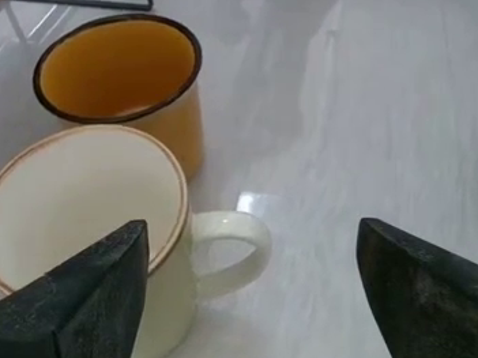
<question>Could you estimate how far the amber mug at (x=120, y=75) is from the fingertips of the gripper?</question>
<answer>roughly 0.272 metres</answer>
